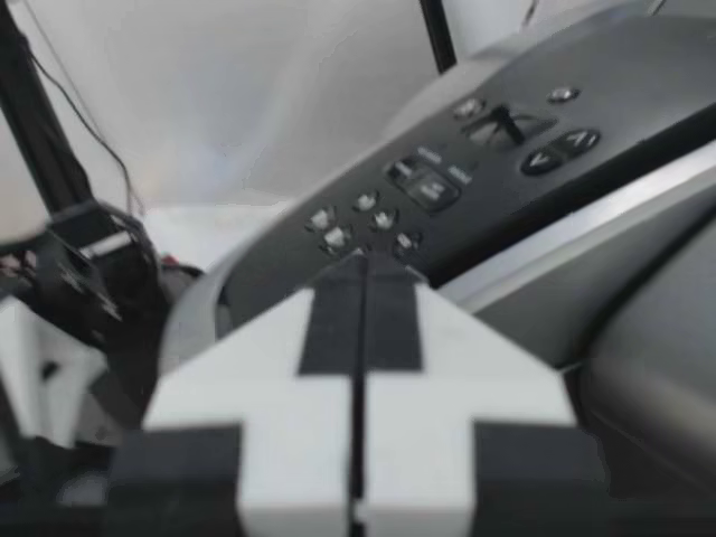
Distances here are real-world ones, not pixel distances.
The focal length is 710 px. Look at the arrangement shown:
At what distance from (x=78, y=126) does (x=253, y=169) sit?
0.240 m

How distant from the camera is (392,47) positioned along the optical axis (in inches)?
31.69

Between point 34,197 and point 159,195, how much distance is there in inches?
7.73

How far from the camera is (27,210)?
85.4 cm

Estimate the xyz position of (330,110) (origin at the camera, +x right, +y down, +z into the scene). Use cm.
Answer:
(-2.9, -20.6, 87.0)

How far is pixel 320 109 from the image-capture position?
0.872 metres

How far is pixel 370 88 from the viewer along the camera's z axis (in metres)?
0.842

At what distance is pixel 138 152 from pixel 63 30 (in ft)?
0.578

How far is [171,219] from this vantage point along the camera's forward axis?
99.1cm

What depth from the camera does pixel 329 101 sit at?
0.863 m

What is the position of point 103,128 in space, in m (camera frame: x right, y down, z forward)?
(-0.336, -0.202, 0.954)

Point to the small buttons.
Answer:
(386,219)

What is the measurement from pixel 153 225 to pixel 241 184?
5.61 inches

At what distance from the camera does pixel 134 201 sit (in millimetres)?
1015

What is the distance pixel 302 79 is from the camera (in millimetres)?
853
